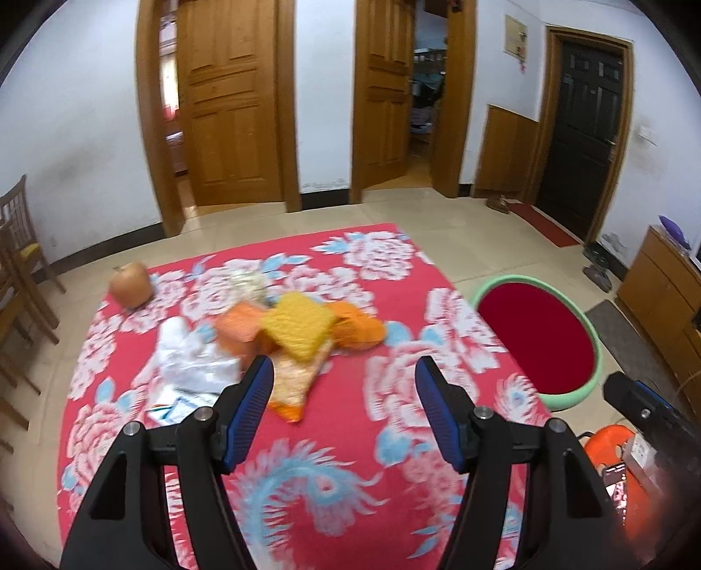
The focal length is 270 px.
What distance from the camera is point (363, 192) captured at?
2074mm

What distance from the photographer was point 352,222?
1670 mm

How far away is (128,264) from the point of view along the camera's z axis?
11.49 inches

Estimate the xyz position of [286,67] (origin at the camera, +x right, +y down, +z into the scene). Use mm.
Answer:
(-353, -1293, 1139)

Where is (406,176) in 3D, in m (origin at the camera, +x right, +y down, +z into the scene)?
(0.586, -1.132, 2.470)

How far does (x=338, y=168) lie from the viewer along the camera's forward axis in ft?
5.522

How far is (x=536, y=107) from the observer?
5.325 ft

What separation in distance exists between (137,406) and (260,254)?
287mm

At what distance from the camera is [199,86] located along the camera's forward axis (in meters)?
1.276

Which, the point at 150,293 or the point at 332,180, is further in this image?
the point at 332,180

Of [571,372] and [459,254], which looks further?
[459,254]

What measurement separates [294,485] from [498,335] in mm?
457

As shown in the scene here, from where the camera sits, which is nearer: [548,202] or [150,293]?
[150,293]

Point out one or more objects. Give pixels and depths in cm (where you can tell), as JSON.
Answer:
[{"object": "orange snack wrapper", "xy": [294, 382], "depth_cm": 22.4}, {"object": "round brownish fruit", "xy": [130, 285], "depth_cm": 28.1}, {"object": "white plastic bag", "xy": [193, 358]}, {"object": "table", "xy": [438, 342], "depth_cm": 28.4}, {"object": "yellow foam net", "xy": [300, 327]}, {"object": "small pale crumpled wad", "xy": [248, 281]}]

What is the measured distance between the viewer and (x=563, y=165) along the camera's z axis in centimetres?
174.8

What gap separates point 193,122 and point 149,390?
6.726 feet

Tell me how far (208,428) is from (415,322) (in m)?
0.270

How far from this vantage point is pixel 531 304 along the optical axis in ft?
1.342
